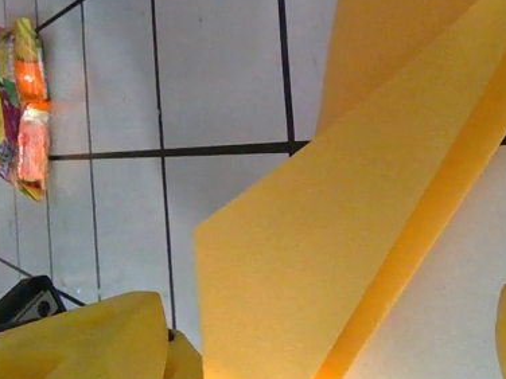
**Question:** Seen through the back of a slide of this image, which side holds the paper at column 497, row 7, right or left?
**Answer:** Left

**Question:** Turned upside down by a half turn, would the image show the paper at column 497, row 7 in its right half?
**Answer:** No

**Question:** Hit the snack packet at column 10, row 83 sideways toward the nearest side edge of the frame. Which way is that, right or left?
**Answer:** Left

